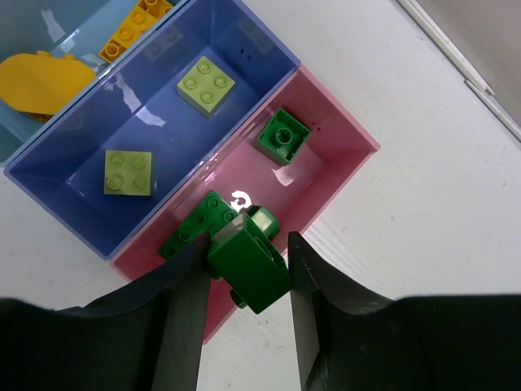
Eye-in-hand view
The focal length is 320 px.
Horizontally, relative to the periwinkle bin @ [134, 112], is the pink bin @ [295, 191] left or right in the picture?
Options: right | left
right
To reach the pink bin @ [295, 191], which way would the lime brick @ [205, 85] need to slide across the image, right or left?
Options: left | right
right
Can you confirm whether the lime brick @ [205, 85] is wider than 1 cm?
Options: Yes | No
Yes
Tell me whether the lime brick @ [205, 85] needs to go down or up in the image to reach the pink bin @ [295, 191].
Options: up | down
down
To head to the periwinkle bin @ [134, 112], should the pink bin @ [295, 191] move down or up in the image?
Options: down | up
up
